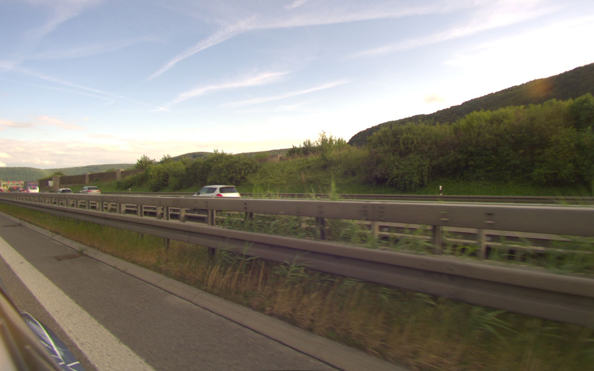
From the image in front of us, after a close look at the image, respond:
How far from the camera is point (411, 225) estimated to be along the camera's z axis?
3086 mm

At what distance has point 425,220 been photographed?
9.07 feet

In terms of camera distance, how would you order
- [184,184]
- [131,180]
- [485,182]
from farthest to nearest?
[131,180]
[184,184]
[485,182]

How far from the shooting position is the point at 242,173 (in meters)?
38.8

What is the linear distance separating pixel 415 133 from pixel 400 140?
1342mm

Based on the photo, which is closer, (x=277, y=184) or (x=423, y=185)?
(x=423, y=185)

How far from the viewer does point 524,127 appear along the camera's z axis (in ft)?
64.8

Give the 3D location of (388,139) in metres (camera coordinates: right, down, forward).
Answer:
(8.38, -3.79, 26.93)

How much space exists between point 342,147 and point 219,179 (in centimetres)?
1630

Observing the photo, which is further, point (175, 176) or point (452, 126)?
point (175, 176)

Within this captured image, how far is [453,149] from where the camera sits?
22708mm

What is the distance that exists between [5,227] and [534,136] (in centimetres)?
2825

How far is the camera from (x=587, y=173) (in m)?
17.0

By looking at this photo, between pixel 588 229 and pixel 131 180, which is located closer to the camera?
pixel 588 229

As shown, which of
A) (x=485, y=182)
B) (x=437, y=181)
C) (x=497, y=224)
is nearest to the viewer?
(x=497, y=224)

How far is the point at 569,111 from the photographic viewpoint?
19599 mm

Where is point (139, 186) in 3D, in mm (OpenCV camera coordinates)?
(-30458, 447, 61739)

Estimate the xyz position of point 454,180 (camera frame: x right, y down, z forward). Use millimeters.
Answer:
(12038, -323, 22954)

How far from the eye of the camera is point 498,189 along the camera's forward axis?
20.3 m

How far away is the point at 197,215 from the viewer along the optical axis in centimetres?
765

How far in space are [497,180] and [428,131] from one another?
6.42 metres

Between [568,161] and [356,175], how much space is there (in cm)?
1489

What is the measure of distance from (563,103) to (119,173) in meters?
83.2
